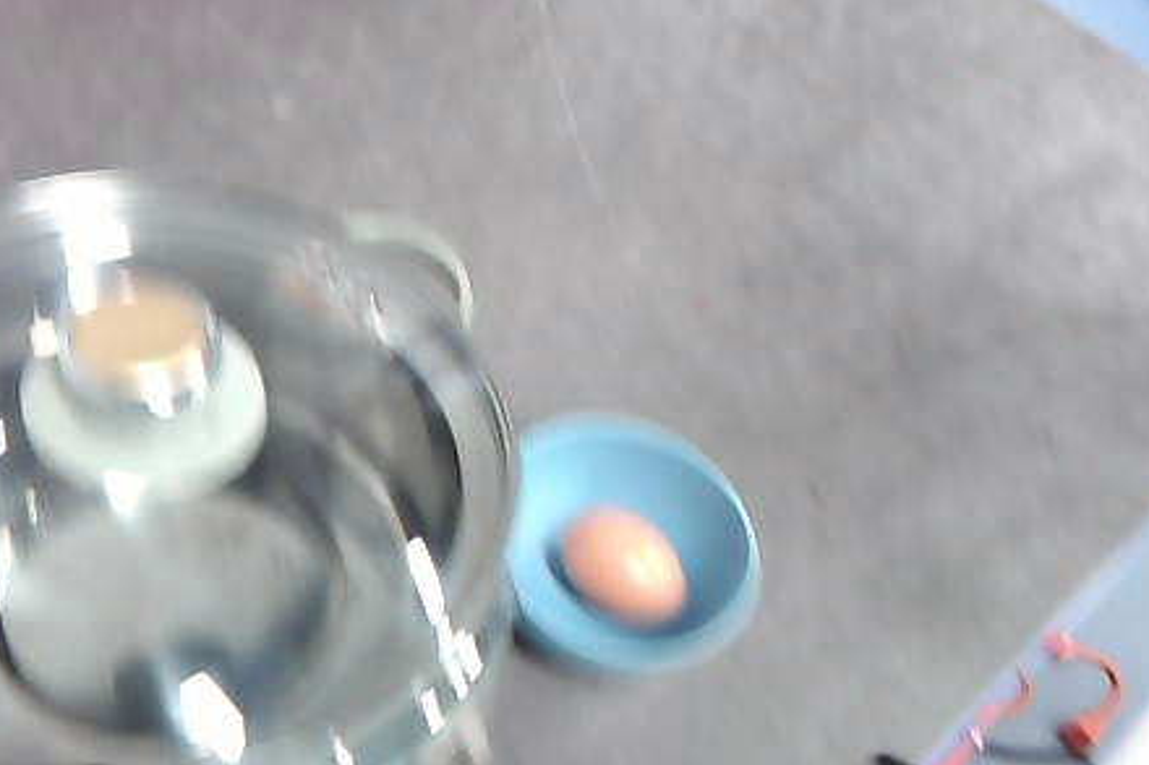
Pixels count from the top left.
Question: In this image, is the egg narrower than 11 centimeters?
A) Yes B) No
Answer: A) Yes

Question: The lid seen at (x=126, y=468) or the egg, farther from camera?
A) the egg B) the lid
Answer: A) the egg

